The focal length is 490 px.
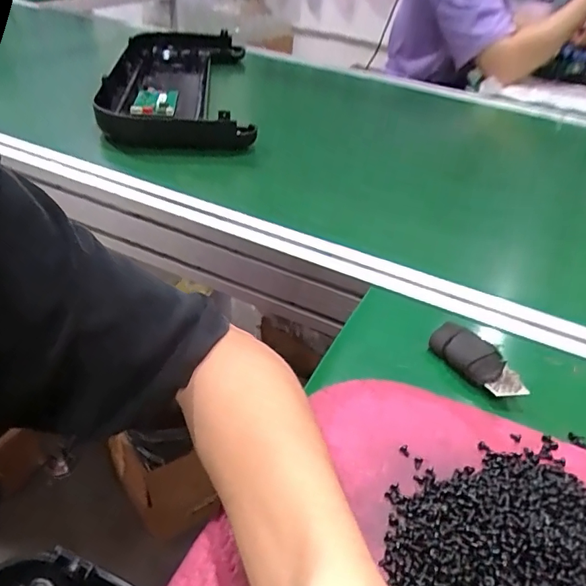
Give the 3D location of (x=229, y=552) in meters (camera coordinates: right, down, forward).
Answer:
(-0.031, 0.127, 0.238)

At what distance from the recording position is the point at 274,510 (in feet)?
0.597

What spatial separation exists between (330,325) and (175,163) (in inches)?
11.57

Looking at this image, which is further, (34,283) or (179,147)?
(179,147)

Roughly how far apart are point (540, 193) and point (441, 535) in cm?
86.3

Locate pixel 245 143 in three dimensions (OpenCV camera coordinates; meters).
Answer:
(-0.062, -0.193, 0.628)

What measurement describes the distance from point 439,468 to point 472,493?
0.076 feet

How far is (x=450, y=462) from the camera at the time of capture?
0.930 feet

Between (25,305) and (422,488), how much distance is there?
0.756 ft

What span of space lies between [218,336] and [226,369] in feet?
0.119

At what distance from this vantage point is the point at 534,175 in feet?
2.908

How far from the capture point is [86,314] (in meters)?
0.256

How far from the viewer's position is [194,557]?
0.235 m

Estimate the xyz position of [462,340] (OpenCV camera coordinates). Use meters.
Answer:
(0.123, 0.034, 0.355)

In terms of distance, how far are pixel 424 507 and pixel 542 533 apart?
5.6 cm

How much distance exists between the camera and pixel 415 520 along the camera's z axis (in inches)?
9.94

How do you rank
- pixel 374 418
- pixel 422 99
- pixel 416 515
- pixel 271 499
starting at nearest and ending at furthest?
pixel 271 499
pixel 416 515
pixel 374 418
pixel 422 99

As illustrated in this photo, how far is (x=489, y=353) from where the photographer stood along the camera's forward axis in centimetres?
34.3

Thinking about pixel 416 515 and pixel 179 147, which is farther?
pixel 179 147

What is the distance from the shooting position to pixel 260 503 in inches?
7.46

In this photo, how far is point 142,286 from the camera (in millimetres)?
289

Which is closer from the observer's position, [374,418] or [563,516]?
[563,516]

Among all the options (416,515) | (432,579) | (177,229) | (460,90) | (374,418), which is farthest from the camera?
(460,90)
